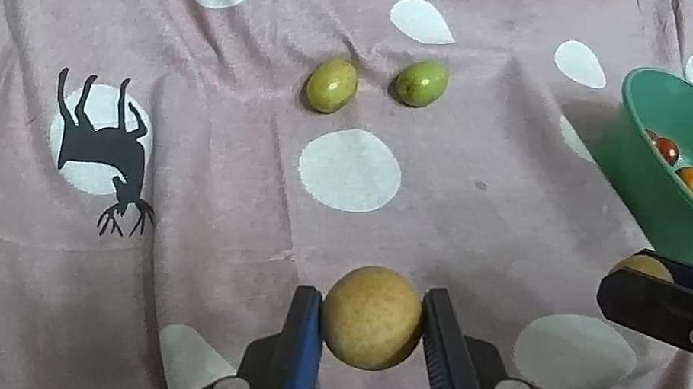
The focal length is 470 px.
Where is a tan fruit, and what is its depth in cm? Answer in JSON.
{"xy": [371, 327], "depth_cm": 10.3}
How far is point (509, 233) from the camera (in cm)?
29.7
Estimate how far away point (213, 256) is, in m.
0.23
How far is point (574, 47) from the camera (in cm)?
48.7
